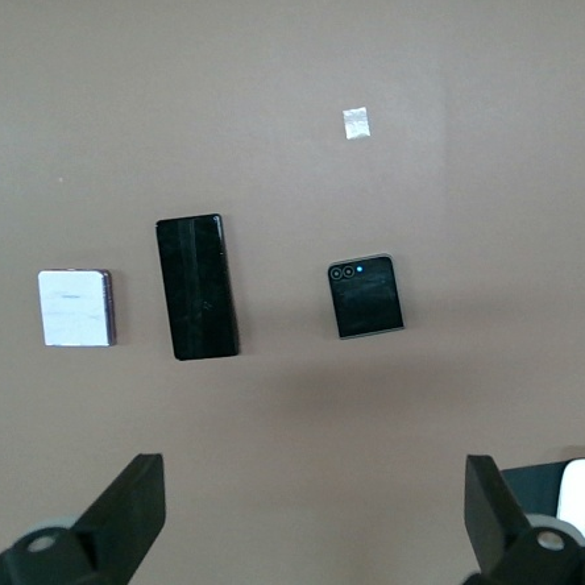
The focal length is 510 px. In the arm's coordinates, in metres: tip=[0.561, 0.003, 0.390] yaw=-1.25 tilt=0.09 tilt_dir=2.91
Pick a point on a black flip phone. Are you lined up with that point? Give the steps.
Black flip phone: pixel (193, 252)
Where the gripper would land: (355, 272)
Offset right in the image ≈ -0.175 m
Offset up in the image ≈ 0.024 m
Image right, in the arm's axes = (cos(yaw), sin(yaw)) = (cos(-1.25), sin(-1.25)) = (0.315, -0.949)
Image up, in the arm's axes = (-sin(yaw), cos(yaw)) = (0.949, 0.315)
Move = offset right × image right + offset up × image up = -0.175 × (0.315, -0.949) + 0.024 × (0.949, 0.315) = (-0.032, 0.174) m
New position = tip + move = (0.561, 0.003) + (-0.032, 0.174) = (0.529, 0.177) m
Length of the move = √((-0.032)² + 0.174²) = 0.177 m
Lined up (within 0.02 m)? 0.177 ≥ 0.02, so no
